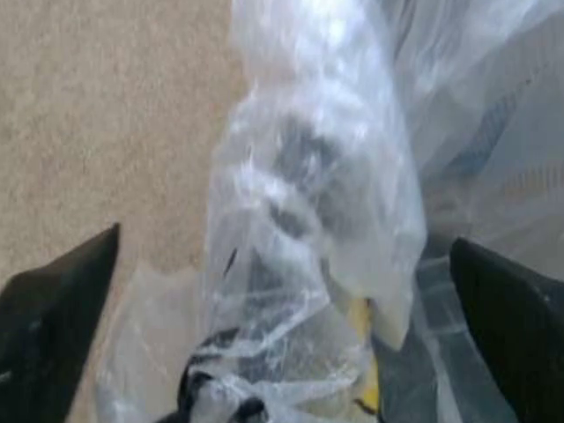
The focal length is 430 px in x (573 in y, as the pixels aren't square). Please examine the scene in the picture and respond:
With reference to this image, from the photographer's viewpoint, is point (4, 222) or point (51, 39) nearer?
point (4, 222)

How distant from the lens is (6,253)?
0.316 m

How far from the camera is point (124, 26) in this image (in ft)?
1.209

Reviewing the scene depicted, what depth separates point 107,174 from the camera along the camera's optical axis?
0.336 m

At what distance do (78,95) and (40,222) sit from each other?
0.086 metres

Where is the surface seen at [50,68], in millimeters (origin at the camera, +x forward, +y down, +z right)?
(355, -91, -196)

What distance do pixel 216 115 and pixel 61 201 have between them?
13.4cm

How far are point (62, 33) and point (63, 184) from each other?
0.343ft

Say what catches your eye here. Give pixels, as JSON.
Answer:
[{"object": "plastic bag", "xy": [322, 198]}]

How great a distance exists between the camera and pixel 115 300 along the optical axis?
0.314 meters

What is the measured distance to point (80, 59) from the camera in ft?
1.177

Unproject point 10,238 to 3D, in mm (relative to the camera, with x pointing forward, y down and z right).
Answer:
(319, 15, -213)

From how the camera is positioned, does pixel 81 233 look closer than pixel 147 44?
Yes

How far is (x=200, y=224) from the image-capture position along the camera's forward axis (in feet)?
1.089

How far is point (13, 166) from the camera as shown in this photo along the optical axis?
333mm

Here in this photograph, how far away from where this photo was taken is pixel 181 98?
356 mm

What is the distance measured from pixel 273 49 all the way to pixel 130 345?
9.04 inches
